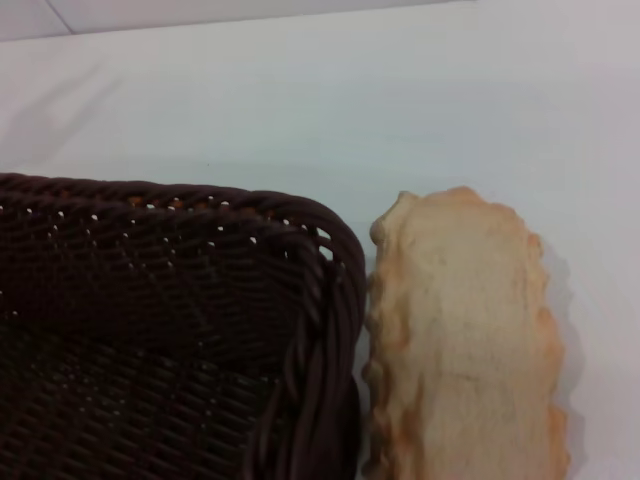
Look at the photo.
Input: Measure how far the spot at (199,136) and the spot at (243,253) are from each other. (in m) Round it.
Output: 0.22 m
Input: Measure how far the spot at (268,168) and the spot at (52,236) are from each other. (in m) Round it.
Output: 0.14 m
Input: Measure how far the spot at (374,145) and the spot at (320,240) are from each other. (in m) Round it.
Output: 0.17 m
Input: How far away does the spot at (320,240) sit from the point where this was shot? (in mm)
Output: 180 mm
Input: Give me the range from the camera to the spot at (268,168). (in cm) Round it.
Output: 36 cm
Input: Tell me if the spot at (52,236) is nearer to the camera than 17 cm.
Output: no
